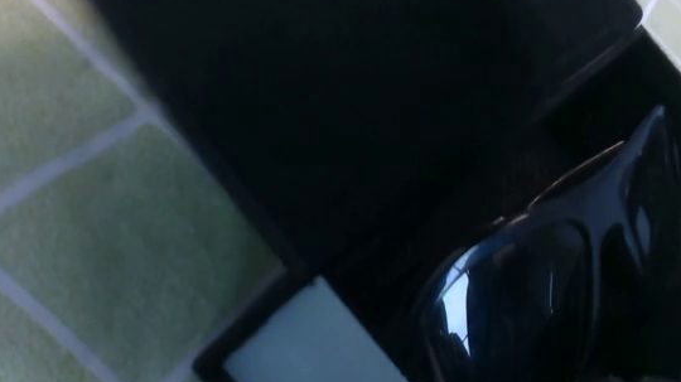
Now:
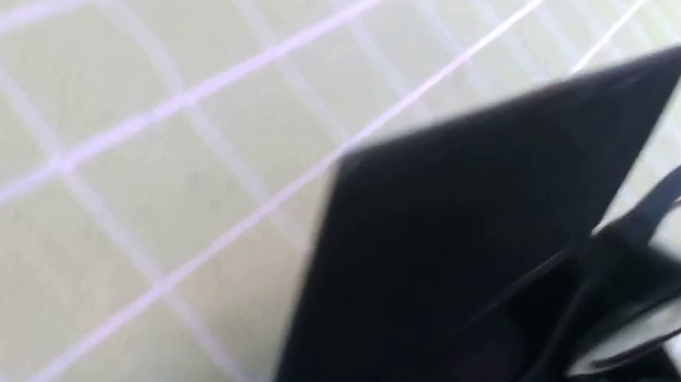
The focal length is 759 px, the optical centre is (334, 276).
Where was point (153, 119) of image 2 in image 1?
out of view
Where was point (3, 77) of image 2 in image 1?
out of view
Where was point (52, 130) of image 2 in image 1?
out of view
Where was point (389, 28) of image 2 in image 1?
out of view
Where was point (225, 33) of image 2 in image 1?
out of view
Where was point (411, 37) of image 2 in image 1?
out of view
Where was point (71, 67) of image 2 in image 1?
out of view
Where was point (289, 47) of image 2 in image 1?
out of view
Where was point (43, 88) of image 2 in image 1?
out of view
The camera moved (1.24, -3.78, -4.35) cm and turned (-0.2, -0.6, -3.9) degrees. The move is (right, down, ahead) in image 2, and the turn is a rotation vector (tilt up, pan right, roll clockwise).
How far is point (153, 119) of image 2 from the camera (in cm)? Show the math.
In image 1: out of view, so can't triangulate
Depth by eye: about 21.6 cm
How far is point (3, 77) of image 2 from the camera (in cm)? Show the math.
In image 1: out of view, so can't triangulate
Depth by eye: about 19.3 cm
